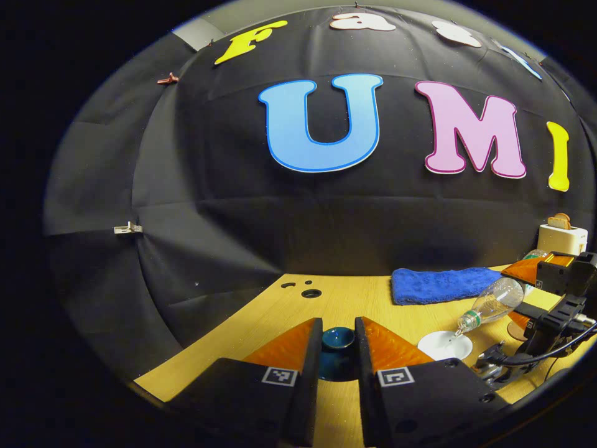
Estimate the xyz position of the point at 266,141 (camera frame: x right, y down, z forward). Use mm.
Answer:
(-93, -247, 481)

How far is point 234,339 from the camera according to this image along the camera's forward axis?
0.291 meters

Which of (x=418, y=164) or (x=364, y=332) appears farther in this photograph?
(x=418, y=164)

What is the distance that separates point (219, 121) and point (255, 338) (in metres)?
0.653

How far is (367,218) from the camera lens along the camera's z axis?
0.473 metres

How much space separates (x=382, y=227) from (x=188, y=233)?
602 millimetres

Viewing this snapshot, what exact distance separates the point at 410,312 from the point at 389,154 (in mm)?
416

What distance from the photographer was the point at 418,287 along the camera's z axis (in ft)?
1.336

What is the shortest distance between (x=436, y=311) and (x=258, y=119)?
27.57 inches

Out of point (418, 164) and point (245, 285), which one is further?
point (245, 285)

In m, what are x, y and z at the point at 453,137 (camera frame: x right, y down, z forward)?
(0.370, -0.251, 0.330)

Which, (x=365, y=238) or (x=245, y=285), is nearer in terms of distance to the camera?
(x=365, y=238)

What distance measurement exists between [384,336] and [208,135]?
690 mm

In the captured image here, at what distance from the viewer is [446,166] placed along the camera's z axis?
35.7 centimetres

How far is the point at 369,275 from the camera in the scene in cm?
55.7

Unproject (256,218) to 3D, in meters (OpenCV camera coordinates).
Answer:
(-0.126, -0.020, 0.581)

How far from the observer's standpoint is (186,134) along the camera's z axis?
21.55 inches

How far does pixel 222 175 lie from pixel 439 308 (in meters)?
0.702

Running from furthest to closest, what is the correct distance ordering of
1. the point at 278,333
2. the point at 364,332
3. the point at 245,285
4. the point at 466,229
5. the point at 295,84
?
the point at 245,285 → the point at 295,84 → the point at 466,229 → the point at 278,333 → the point at 364,332

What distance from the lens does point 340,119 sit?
0.412m

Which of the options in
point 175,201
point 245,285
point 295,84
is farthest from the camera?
point 245,285

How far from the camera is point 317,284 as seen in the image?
57.1cm

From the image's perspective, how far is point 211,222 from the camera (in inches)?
24.55
